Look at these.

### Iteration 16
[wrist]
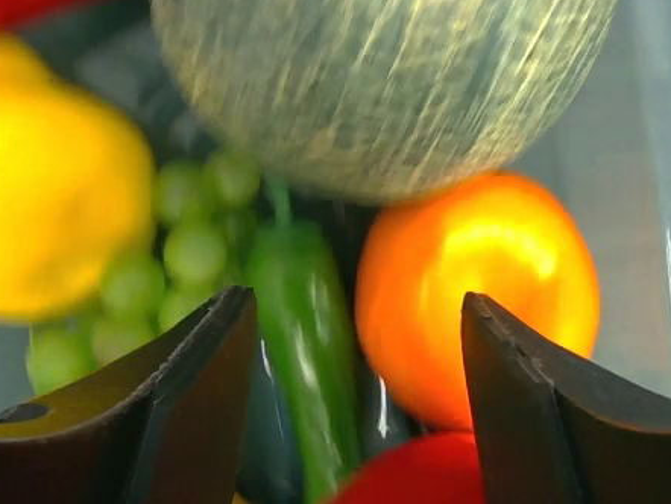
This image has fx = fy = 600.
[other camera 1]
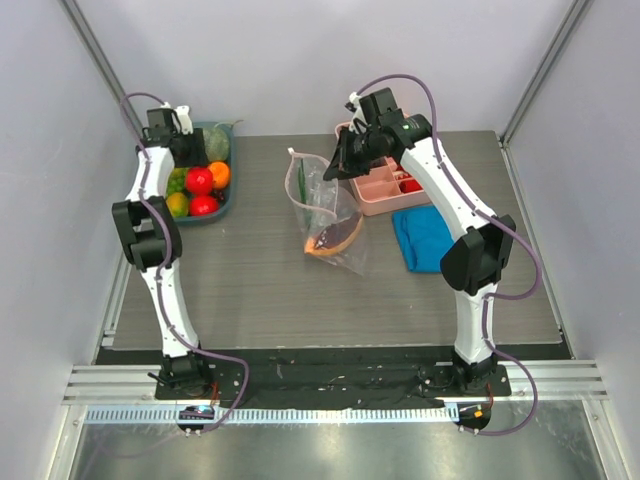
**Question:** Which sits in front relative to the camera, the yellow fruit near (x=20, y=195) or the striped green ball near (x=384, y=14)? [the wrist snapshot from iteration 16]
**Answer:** It's the striped green ball.

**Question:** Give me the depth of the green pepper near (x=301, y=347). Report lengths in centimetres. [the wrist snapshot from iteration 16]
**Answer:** Depth: 18.2 centimetres.


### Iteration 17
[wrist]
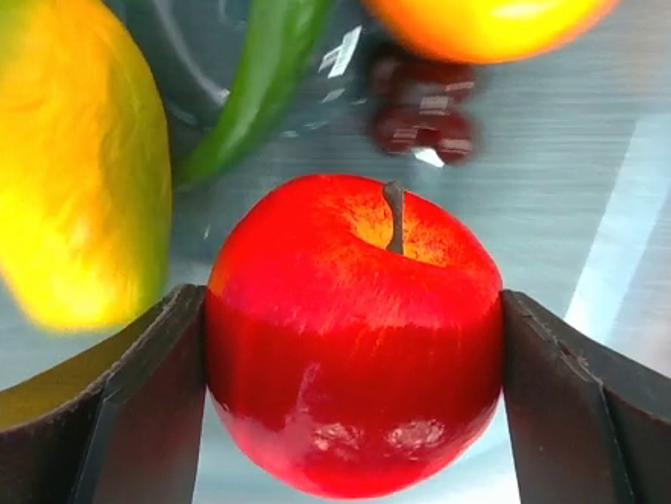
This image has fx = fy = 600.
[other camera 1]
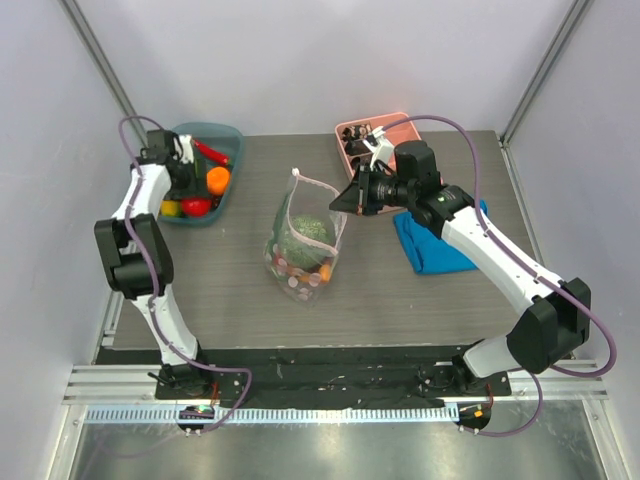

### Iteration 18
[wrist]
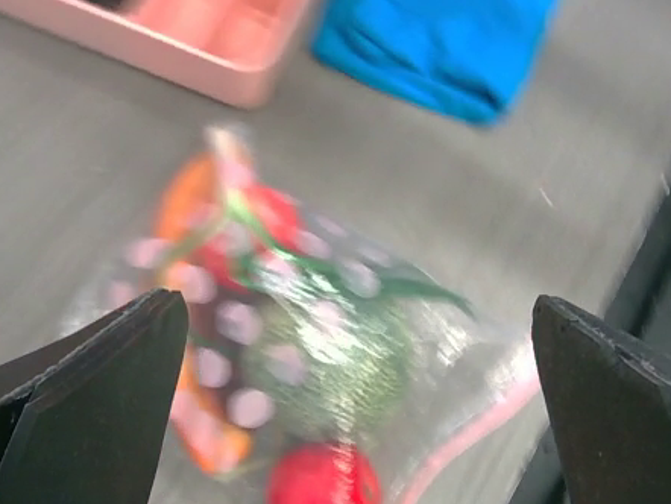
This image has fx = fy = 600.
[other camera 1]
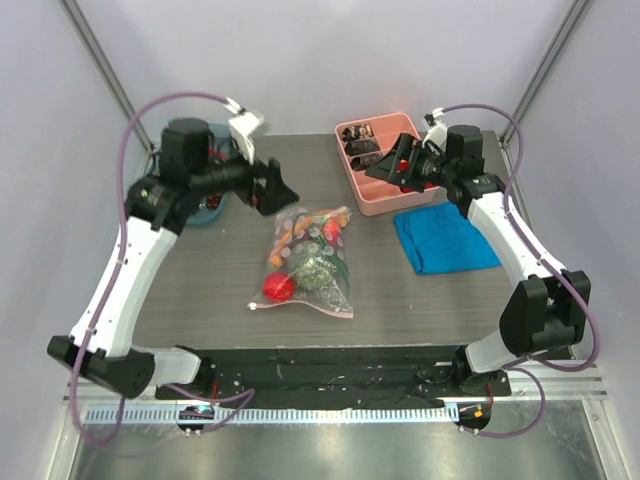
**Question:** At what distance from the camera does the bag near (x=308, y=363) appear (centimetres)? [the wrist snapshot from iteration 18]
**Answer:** That's 38.2 centimetres.

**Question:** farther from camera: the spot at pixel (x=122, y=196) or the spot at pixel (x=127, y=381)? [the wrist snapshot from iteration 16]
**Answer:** I think the spot at pixel (x=122, y=196).

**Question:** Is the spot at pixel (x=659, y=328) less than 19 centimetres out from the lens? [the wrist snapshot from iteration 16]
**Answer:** no

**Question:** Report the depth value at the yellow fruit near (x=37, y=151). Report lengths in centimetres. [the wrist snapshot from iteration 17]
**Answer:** Maybe 16.4 centimetres.

